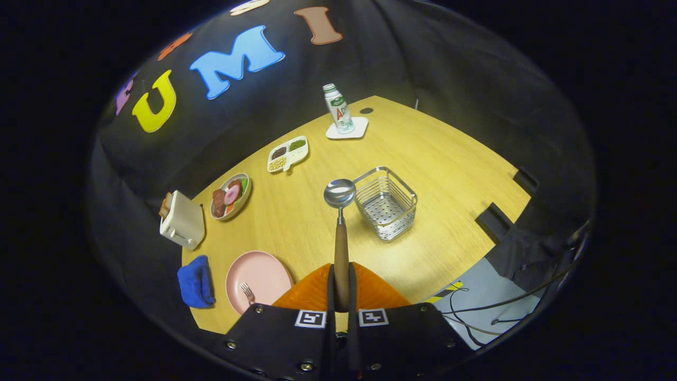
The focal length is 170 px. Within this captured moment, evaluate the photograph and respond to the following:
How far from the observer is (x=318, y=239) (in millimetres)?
330

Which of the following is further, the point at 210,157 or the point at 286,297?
the point at 210,157

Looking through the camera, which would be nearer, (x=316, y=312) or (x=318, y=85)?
(x=316, y=312)

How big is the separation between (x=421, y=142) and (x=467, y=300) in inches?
39.14

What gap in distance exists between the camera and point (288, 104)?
0.568 metres

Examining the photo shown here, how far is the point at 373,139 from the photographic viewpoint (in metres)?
0.486

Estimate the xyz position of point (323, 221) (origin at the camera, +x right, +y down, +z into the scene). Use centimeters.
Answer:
(-4.1, 5.7, 35.5)

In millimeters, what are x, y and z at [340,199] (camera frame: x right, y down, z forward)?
(-2, 2, 187)

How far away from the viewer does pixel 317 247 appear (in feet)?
1.046

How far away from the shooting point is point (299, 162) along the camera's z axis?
20.35 inches

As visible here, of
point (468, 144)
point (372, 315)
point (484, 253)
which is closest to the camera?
point (372, 315)

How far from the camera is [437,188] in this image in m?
0.316

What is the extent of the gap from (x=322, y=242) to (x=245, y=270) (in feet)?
0.670

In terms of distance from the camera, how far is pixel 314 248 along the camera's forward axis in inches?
12.53

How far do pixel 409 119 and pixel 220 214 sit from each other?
729mm

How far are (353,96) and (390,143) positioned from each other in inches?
15.65

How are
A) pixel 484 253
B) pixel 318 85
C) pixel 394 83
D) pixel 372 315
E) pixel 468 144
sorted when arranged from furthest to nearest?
pixel 394 83 > pixel 318 85 > pixel 468 144 > pixel 484 253 > pixel 372 315

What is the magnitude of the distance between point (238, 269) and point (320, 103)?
72.3 cm

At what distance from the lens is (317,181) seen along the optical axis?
0.438m

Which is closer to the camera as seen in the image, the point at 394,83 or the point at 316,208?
the point at 316,208

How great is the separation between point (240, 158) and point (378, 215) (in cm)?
65.5

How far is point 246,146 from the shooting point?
61.8 centimetres

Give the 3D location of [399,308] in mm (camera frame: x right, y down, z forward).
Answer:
(28, 63, 65)
